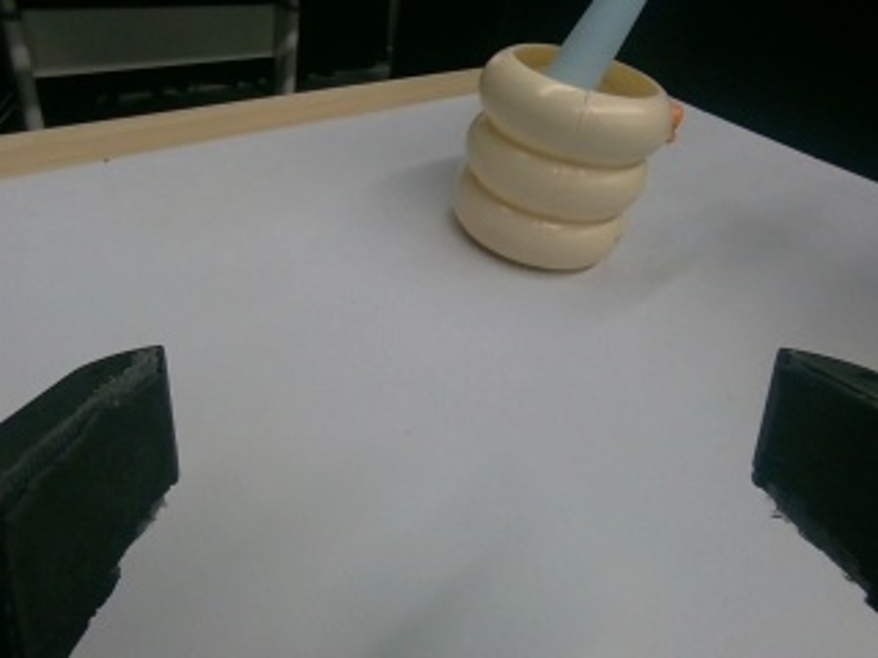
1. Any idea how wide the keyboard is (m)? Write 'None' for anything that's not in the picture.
None
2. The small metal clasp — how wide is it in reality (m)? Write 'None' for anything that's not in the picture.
None
